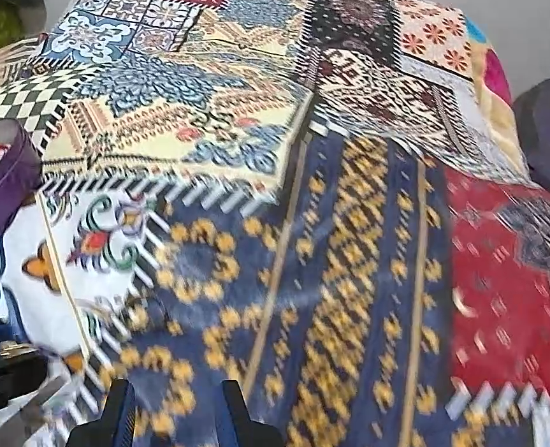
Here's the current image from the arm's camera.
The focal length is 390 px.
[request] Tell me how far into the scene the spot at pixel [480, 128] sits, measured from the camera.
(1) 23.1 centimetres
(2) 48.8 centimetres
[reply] 2
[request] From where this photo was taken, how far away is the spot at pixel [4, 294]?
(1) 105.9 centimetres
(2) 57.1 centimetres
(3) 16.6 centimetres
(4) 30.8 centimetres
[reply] 3
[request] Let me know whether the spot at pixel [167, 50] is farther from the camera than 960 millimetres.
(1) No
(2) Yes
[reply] 1
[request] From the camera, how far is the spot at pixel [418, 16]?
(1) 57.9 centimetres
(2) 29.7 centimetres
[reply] 1
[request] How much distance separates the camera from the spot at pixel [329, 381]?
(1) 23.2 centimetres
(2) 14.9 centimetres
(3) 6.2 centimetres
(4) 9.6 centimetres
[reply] 2
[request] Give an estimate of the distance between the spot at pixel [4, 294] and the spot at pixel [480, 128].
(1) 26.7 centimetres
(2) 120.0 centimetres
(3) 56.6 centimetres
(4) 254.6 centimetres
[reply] 3
